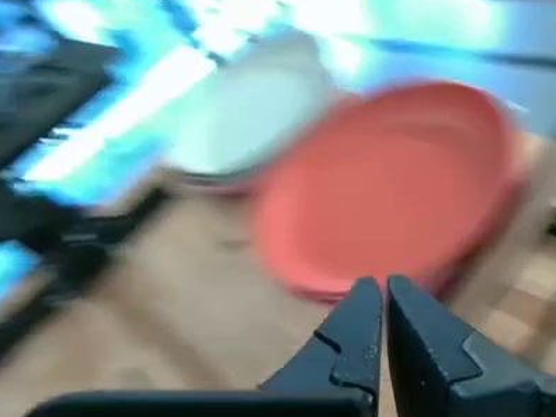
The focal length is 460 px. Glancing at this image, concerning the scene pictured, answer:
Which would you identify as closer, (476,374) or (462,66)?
(476,374)

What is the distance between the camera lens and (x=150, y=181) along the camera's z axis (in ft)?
2.727

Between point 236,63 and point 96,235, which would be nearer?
point 236,63

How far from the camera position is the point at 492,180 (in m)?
0.266

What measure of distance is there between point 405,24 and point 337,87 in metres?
2.391

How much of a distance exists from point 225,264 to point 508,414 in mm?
590

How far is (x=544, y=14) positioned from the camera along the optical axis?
6.529 feet

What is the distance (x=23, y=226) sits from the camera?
68.9cm

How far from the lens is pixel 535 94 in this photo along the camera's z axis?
5.568 feet

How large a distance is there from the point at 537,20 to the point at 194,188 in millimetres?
2200

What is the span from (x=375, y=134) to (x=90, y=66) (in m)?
0.828

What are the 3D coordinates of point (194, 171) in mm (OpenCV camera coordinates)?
(-74, -33, 424)

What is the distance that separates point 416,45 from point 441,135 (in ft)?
7.430

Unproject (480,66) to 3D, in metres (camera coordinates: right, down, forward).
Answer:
(0.927, -0.650, 1.985)

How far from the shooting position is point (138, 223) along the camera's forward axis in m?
0.790

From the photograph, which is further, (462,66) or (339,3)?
(339,3)

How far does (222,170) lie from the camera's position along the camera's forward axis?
41.2 centimetres

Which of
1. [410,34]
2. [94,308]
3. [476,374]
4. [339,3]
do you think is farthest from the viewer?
[339,3]

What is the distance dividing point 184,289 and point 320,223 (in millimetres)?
338

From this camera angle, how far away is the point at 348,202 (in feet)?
1.125

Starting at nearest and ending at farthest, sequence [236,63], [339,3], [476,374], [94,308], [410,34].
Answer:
1. [476,374]
2. [236,63]
3. [94,308]
4. [410,34]
5. [339,3]

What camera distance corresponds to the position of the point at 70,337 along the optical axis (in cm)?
67.8

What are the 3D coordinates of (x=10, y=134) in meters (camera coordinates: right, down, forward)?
(-0.513, -0.144, 0.953)
